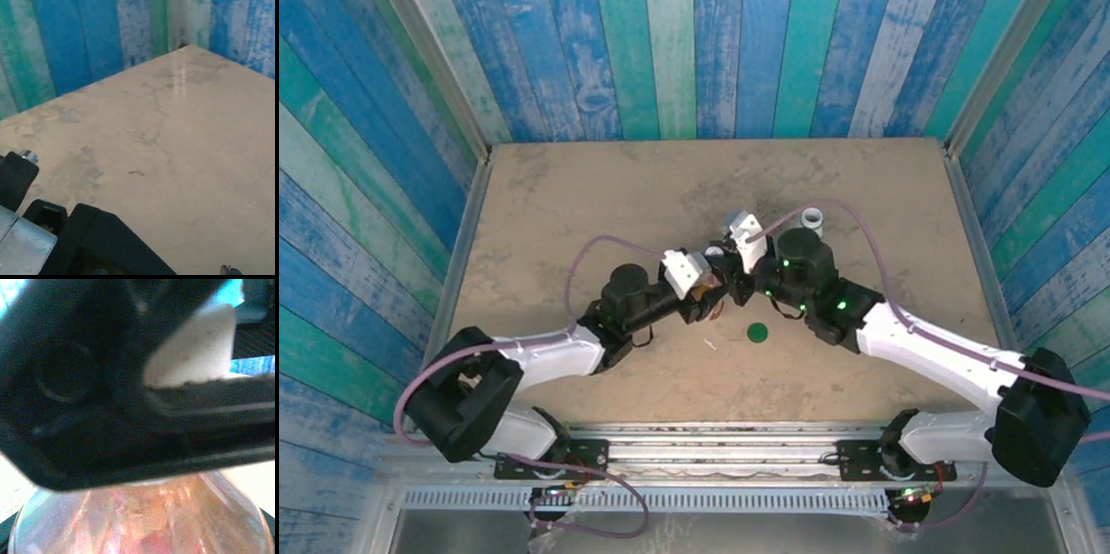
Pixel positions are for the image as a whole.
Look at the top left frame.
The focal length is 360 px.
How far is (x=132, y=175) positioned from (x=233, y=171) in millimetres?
135

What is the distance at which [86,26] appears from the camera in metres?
0.702

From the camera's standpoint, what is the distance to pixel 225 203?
0.423m

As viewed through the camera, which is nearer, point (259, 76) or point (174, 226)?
point (174, 226)

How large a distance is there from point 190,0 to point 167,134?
376mm

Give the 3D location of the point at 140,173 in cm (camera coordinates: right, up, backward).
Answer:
(0.5, -4.9, -48.2)

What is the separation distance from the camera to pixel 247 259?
359mm

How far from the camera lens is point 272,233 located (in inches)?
15.04

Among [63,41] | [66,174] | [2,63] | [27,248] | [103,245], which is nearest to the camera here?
[27,248]

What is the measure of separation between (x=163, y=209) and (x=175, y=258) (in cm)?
7.1

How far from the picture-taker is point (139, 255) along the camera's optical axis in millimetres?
132

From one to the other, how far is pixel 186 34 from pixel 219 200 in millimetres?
505

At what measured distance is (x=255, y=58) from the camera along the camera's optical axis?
688 millimetres

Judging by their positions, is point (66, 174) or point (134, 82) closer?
point (66, 174)

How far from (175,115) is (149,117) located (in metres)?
0.041

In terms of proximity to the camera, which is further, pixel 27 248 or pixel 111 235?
pixel 111 235

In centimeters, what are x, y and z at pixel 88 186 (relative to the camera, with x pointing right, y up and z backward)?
(-6.5, -6.6, -47.0)

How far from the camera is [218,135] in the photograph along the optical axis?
20.91 inches

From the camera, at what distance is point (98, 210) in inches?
5.42

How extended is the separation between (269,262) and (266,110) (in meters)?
0.286

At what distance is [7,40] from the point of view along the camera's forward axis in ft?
2.060

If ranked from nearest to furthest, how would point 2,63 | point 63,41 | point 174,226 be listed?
point 174,226 < point 2,63 < point 63,41

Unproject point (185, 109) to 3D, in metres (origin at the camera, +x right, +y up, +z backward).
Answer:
(0.079, 0.045, -0.592)
